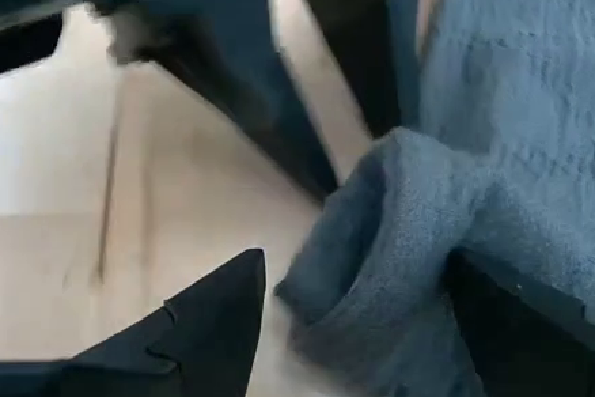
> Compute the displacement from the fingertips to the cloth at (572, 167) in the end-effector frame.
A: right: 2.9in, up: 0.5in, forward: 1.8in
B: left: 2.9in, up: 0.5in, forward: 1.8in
A
